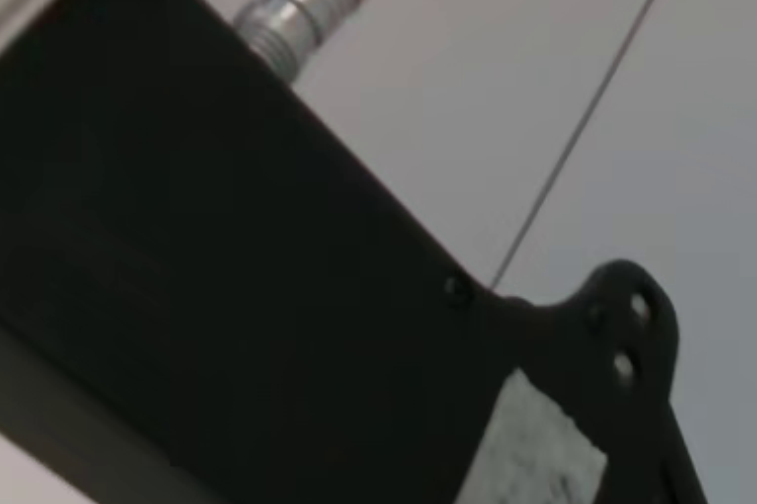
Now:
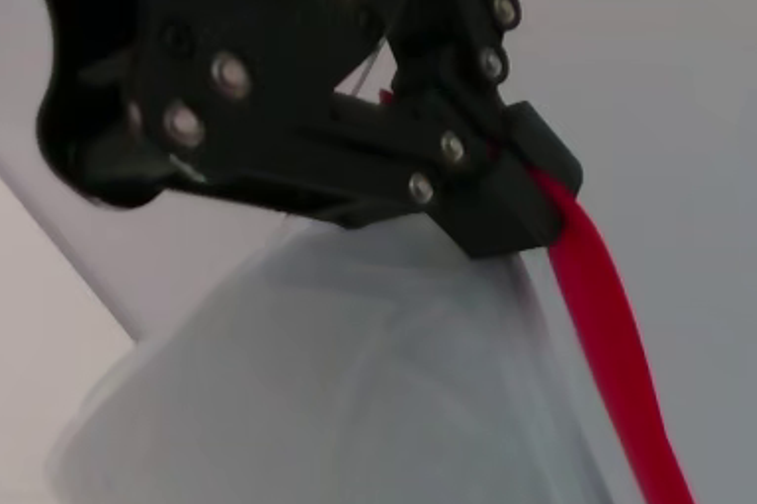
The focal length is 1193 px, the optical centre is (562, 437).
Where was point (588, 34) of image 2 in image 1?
[693, 304]
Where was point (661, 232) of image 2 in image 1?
out of view
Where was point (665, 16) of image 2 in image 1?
out of view
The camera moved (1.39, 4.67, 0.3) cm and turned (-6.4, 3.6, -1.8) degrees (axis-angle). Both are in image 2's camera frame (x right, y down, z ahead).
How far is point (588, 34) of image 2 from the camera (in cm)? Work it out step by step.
Same point in image 1: (693, 304)
Lens distortion: small
With the camera's turn undone = (693, 304) rotated by (6.4, -3.6, 1.8) degrees = (626, 171)
Disparity in y = 171 − 34 = 137 px
Pixels from centre = 171 − 437 = -266 px
Depth = (focal length × move down − pixels from centre × move ahead) ÷ disparity = (1193 × 4.67 − (-266) × 0.3) ÷ 137 = (5571.31 − (-79.8)) ÷ 137 = 5651.11 ÷ 137 = 41.2 cm
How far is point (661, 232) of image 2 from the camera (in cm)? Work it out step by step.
Same point in image 1: out of view, so can't triangulate
Depth by eye ≈ 39.7 cm
